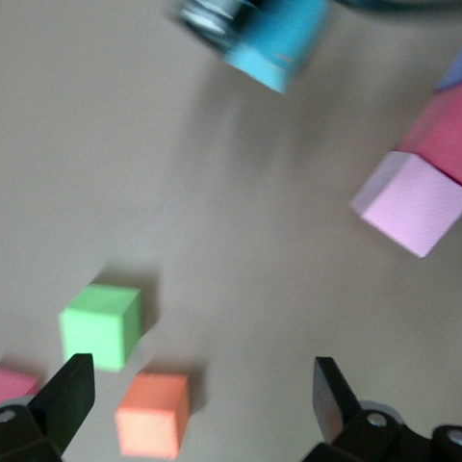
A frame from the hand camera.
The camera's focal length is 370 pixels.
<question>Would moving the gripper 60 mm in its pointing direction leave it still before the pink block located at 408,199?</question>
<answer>Yep</answer>
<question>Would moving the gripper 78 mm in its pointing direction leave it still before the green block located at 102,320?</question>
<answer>Yep</answer>
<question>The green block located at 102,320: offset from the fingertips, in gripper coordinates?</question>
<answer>110 mm left; 35 mm down; 187 mm forward</answer>
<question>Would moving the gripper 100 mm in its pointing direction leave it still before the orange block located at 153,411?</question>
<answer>Yep</answer>
